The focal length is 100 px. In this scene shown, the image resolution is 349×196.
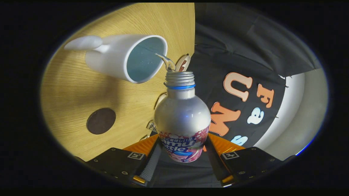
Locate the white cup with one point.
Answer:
(127, 57)

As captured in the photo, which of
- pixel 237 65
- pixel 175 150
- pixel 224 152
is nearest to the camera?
pixel 224 152

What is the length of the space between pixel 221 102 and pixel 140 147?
713mm

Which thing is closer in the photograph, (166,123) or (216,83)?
(166,123)

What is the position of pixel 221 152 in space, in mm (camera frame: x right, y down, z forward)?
(48, 67, 77)

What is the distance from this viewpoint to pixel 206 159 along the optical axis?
26.73 inches

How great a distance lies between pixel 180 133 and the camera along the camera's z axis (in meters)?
0.092

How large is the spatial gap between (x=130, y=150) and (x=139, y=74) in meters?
0.123

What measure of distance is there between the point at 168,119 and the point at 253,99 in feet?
2.841

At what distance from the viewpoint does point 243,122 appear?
0.656 meters

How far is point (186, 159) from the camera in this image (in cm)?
11.7

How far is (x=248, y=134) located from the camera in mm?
642

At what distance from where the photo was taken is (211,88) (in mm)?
698

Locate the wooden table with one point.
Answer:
[75, 89]

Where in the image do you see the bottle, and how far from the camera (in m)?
[182, 122], 0.090 m

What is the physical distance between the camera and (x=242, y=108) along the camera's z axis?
65.3 centimetres

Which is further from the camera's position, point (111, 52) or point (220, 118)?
point (220, 118)

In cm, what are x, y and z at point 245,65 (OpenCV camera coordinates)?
(60.0, -32.6, 62.8)

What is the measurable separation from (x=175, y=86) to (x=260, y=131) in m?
1.069

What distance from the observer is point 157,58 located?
14.9cm
